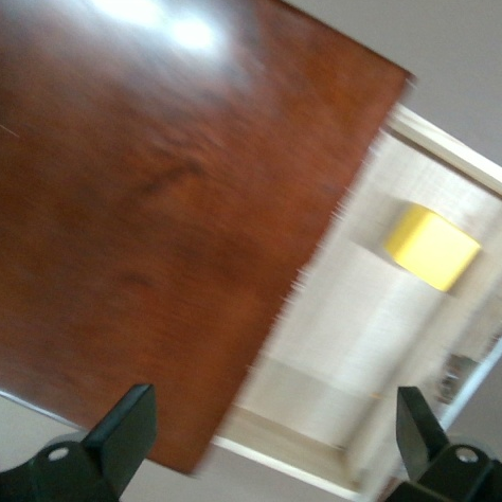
The estimated depth of the block at (433, 247) from the camera is 32.1 centimeters.
The real-world width of the block at (433, 247) is close to 4.9 centimeters.
The estimate for the length of the block at (433, 247) is 7.3 centimeters.
